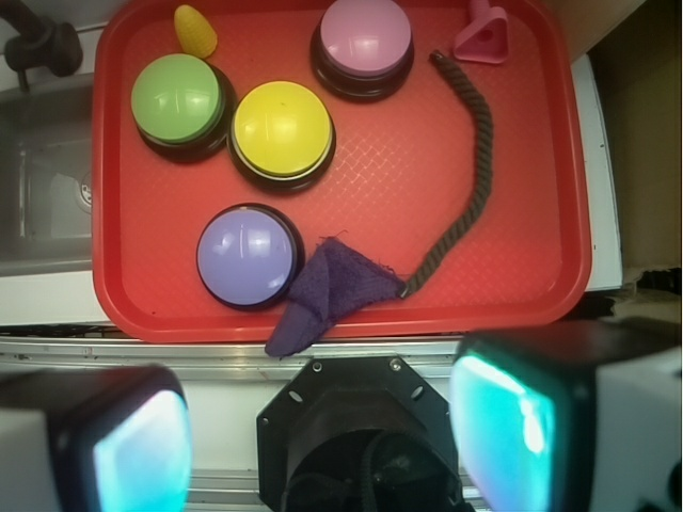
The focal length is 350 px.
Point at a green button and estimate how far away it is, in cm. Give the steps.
Location: (176, 93)
Edges: (131, 99), (219, 99)
Size in the image = 219 - 131 = 88 px
True size: about 6.8 cm
Depth = focal length * true size / size in the image = 350 * 6.8 / 88 = 27.0 cm
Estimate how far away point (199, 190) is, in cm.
29.0
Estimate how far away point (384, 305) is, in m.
0.290
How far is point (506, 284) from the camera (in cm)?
29.4
